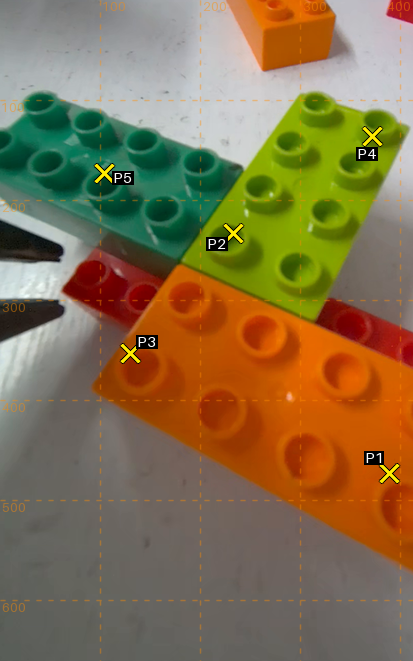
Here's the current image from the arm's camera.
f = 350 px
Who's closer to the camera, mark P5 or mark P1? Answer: Mark P1 is closer to the camera.
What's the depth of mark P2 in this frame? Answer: It's roughly 7.8 cm from the lens.
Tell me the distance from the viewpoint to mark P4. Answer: Looks like 8.0 cm.
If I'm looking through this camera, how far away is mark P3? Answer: 7.2 cm.
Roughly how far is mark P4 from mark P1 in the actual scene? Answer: My estimate is 7.8 cm.
